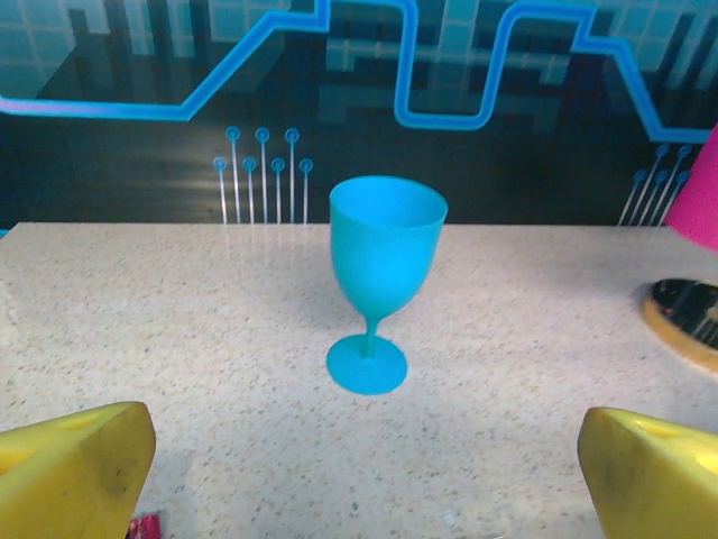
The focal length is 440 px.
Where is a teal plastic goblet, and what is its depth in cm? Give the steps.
Pixel: (370, 364)
Endpoints: (386, 392), (389, 177)
Apparent span = sqrt((389 - 386)^2 + (392 - 177)^2) = 215 px
Real span ≈ 18.3 cm
Depth = focal length * real span / apparent span = 440 * 18.3 / 215 = 37.5 cm
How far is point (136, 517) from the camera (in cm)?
27.6
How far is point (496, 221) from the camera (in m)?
0.667
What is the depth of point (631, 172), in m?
0.652
